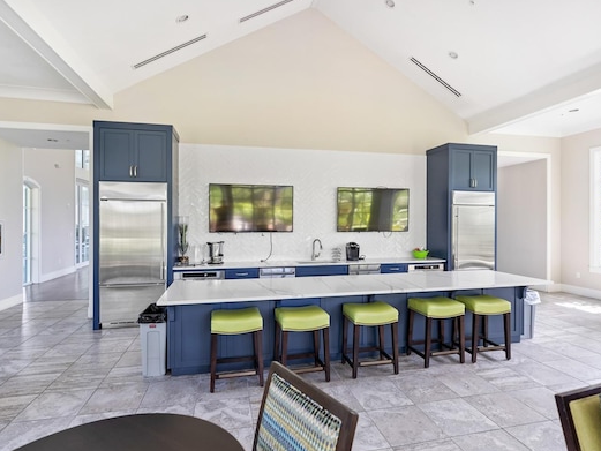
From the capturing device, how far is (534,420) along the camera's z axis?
239 cm

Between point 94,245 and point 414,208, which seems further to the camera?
point 414,208

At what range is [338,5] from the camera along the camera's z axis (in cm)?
531

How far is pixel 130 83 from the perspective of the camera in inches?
202

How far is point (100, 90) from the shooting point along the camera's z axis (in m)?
4.67

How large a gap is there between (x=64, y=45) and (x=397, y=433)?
14.8 feet

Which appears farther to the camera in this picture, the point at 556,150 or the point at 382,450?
the point at 556,150

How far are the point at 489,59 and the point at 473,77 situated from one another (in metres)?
0.50

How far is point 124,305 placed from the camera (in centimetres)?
470

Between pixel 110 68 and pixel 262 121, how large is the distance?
6.87 ft

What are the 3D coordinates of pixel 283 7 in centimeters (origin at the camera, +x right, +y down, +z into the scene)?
(-24, -313, 517)

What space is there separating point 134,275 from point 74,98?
2.59 m

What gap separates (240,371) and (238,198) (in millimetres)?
2929

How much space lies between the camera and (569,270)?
21.8 ft

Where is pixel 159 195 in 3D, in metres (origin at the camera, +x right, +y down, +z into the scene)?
(-1.83, -0.39, 4.73)

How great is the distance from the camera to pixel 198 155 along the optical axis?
542cm

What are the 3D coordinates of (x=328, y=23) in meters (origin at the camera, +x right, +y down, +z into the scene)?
(0.45, -3.23, 5.73)

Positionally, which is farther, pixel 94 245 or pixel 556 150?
pixel 556 150

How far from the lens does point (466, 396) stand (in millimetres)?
2746

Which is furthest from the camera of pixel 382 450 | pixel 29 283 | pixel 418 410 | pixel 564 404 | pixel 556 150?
pixel 29 283

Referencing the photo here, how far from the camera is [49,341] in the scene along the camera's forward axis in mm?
4127

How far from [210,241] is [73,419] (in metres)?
3.12

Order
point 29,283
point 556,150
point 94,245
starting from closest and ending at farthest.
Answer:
point 94,245 < point 556,150 < point 29,283
